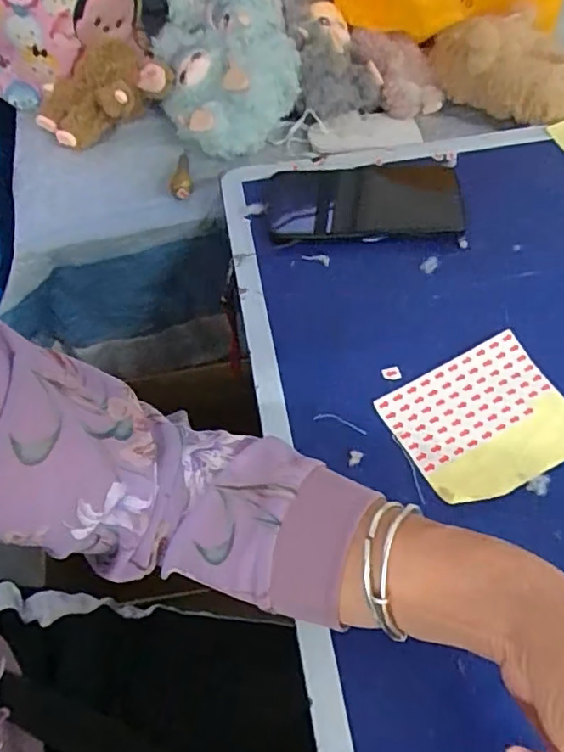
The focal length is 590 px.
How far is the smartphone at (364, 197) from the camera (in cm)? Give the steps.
Opposite edges: (264, 204), (461, 196)
True size across the line of sight ≈ 17.6 cm
Size in pixels = √((461 − 264)² + (204 − 196)²) = 197 px
Depth = focal length × true size ÷ size in pixels = 590 × 17.6 ÷ 197 = 52.7 cm
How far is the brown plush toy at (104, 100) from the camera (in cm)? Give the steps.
Opposite edges: (142, 53), (60, 145)
True size across the line of sight ≈ 12.8 cm
Size in pixels = √((142 − 60)² + (145 − 53)²) = 123 px
Depth = focal length × true size ÷ size in pixels = 590 × 12.8 ÷ 123 = 61.4 cm
